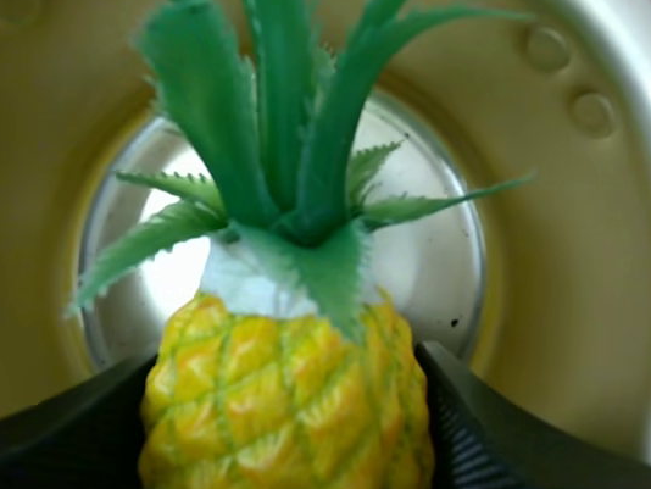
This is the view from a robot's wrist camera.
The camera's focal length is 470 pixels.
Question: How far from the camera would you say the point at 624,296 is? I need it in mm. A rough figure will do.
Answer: About 89 millimeters.

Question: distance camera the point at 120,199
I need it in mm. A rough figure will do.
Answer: About 138 millimeters.

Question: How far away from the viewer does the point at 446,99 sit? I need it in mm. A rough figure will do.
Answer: About 122 millimeters.

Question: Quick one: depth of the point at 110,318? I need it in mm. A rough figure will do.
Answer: About 142 millimeters.

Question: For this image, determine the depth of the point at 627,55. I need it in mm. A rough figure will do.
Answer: About 71 millimeters.

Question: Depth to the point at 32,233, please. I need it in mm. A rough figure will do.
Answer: About 125 millimeters.

